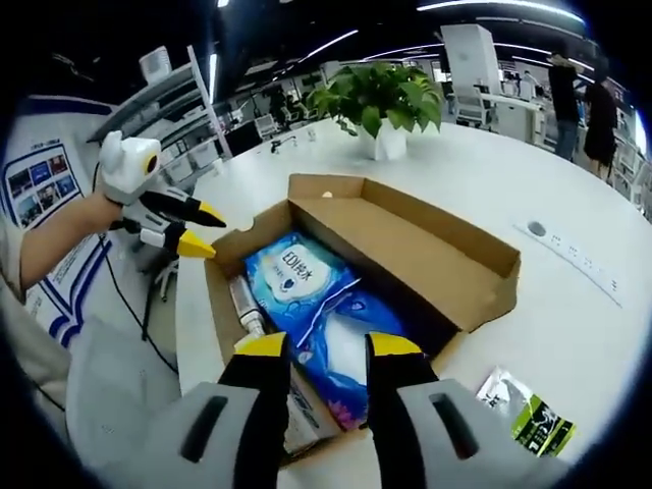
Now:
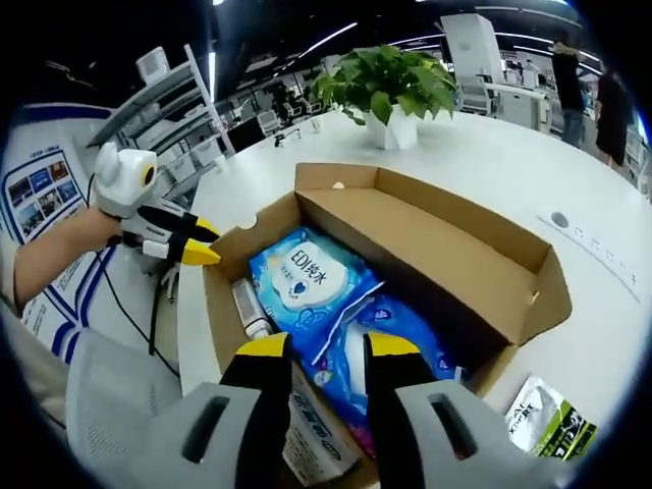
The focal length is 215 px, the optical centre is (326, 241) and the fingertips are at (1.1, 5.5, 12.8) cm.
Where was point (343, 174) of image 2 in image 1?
[332, 184]
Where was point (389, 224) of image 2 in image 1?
[368, 231]
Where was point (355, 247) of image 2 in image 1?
[337, 249]
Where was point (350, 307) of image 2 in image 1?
[329, 298]
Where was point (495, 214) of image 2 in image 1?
[470, 224]
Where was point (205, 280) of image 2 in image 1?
[206, 271]
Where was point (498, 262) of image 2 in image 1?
[468, 266]
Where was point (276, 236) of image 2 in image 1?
[270, 239]
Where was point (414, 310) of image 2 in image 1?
[384, 303]
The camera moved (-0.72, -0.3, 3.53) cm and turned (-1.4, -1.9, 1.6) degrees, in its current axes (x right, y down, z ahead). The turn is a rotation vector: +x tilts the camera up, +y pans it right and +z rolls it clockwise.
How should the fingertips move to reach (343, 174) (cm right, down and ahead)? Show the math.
Match in image 1: (332, 184)
Lens distortion: small
With the camera's turn undone = (332, 184) rotated by (1.4, 1.9, -1.6) degrees = (338, 178)
Disparity in x = 338 - 343 = -5 px, too small to triangulate
Depth by eye ~ 32.1 cm
Right of the camera ~ 2.6 cm
Down from the camera ~ -10.3 cm
From the fingertips = (right, down, depth) - fingertips = (2.6, -10.3, 32.1) - (1.1, 5.5, 12.8) = (1.5, -15.8, 19.3) cm
Is that point where the fingertips would close? no
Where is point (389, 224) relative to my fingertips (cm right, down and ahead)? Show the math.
Match in image 1: (368, 231)
Lens distortion: too large to triangulate
Depth by eye ~ 21.2 cm
Right of the camera ~ 6.4 cm
Down from the camera ~ -1.7 cm
From the fingertips = (right, down, depth) - fingertips = (6.4, -1.7, 21.2) - (1.1, 5.5, 12.8) = (5.3, -7.2, 8.4) cm
Is that point where the fingertips would close? no
